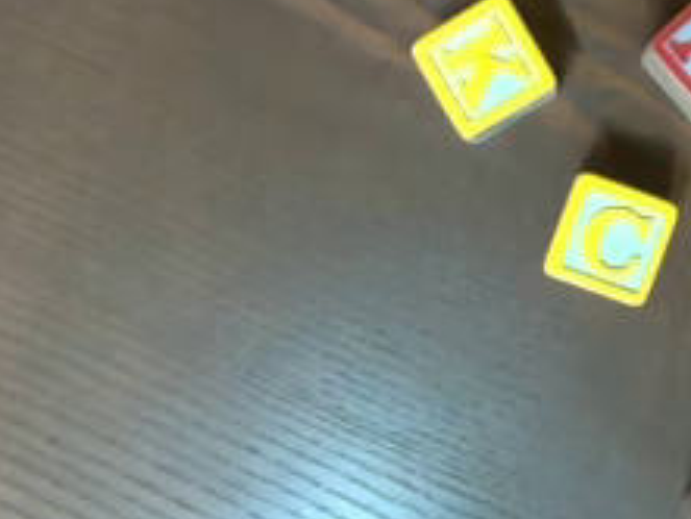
Prompt: What's the depth of the surface at 132,176 in this frame? Roughly is fine.
Response: 13 inches

Prompt: how far between the surface at 76,239 and the surface at 361,26
Roughly is fine.
Response: 4 inches

Prompt: Tell me the distance from the viewpoint to the surface at 329,32. Roughly is fine.
Response: 12 inches

